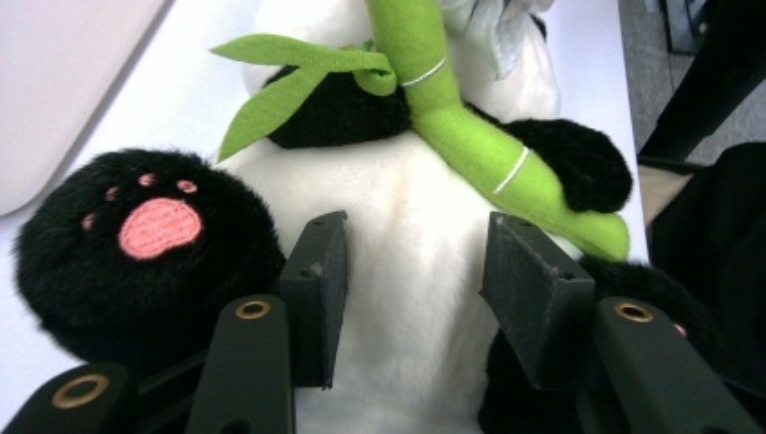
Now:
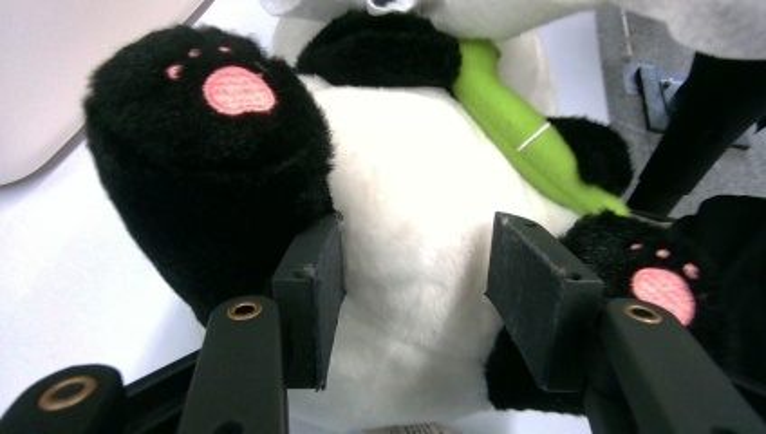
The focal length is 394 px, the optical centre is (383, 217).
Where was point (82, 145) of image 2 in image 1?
[76, 161]
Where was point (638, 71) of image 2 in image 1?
out of view
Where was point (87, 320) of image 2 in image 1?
hidden
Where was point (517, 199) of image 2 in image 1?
hidden
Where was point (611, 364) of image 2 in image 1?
on the gripper
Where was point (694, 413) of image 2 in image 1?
on the gripper
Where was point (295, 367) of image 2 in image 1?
on the gripper
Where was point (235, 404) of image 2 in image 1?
on the gripper
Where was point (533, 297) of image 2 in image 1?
on the gripper
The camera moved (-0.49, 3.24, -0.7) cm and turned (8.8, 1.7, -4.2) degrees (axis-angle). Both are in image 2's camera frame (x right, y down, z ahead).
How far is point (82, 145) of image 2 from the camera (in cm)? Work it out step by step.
In image 1: (76, 161)
Lens distortion: small
Corrected for the turn = (76, 161) rotated by (-8.8, -1.7, 4.2) degrees = (64, 198)
Disparity in y = 198 − 145 = 53 px
Pixels from centre = 198 − 217 = -19 px
Depth = (focal length × move down − pixels from centre × move ahead) ÷ disparity = (394 × 3.24 − (-19) × (-0.7)) ÷ 53 = (1276.56 − 13.3) ÷ 53 = 1263.26 ÷ 53 = 23.8 cm
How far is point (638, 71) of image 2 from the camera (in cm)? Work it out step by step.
In image 1: out of view, so can't triangulate
Depth ≈ 128.2 cm
